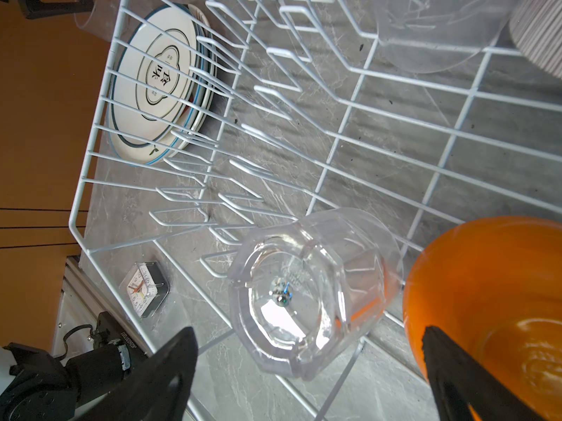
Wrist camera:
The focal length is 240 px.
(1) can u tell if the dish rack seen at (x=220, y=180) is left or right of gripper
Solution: Left.
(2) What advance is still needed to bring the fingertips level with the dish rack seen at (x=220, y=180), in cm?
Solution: 22.1cm.
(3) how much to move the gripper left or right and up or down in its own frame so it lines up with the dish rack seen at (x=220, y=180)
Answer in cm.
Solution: 11.0cm to the left, 2.3cm down.
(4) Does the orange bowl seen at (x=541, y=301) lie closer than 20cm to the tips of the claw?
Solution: Yes.
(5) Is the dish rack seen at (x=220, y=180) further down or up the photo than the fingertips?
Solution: Up.
